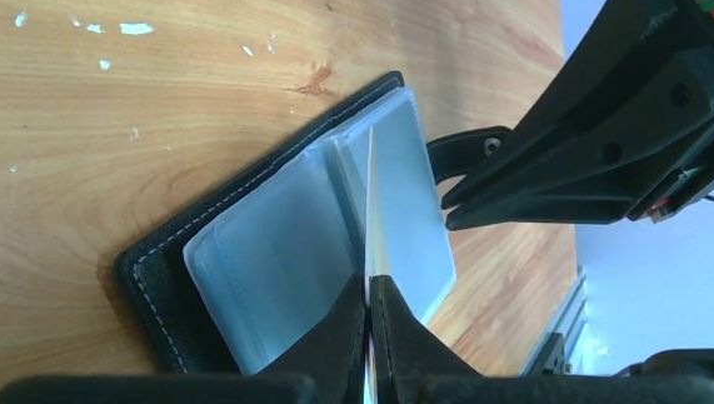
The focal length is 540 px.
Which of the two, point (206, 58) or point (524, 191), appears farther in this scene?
point (524, 191)

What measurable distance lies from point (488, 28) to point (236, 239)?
292 millimetres

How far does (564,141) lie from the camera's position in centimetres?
21.5

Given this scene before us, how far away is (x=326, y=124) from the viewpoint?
191 millimetres

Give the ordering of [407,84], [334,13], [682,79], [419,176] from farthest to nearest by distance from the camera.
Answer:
1. [407,84]
2. [419,176]
3. [334,13]
4. [682,79]

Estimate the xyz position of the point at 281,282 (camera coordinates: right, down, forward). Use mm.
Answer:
(-21, 23, 153)

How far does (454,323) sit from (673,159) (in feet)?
0.475

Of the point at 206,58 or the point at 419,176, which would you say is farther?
the point at 419,176

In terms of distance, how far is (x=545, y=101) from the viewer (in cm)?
21.4

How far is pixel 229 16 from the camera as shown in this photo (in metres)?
0.156

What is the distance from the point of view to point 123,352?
12.2cm

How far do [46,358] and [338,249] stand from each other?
3.63 inches

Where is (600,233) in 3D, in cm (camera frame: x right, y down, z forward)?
(31.9, 4.1, 69.0)

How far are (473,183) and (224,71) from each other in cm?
12.3

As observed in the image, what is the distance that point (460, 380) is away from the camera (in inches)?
1.34

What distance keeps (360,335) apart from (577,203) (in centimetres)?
16.9

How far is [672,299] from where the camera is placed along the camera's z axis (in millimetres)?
658

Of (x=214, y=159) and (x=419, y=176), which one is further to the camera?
(x=419, y=176)

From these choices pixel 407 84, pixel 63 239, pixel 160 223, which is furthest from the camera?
pixel 407 84

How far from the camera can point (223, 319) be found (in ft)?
0.432

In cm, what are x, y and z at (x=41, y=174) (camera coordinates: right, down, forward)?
(-6.2, -0.5, 10.9)

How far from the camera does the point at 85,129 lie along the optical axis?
0.117 meters

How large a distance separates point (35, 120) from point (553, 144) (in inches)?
7.07
